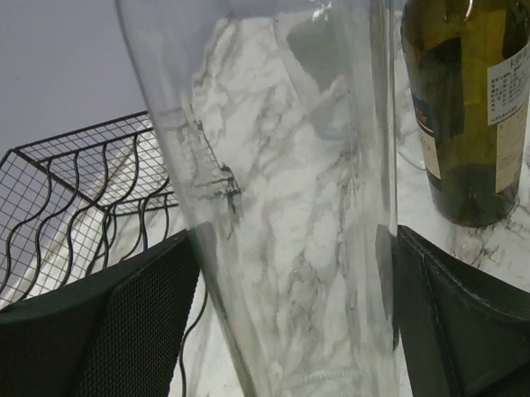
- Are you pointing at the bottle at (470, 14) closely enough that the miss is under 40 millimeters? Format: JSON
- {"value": false}
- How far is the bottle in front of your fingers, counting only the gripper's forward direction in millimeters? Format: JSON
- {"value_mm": 115}
